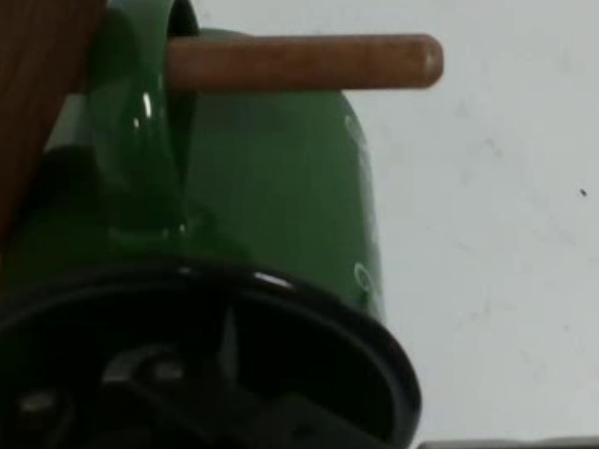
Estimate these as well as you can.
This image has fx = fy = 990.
Operator: Can you tell how far the short round wooden peg at pixel column 306, row 63 is from the camera (mm)? Roughly is fine.
Robot: Around 160 millimetres.
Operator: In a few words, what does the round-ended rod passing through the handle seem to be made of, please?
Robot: Brown wood
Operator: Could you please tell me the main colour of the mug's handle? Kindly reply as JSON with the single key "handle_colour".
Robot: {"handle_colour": "green"}
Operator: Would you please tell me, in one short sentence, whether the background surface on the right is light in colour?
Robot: Yes, the background surface on the right is light in colour.
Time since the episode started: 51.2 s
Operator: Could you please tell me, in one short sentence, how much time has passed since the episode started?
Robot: 51.2 s have passed since the episode started.
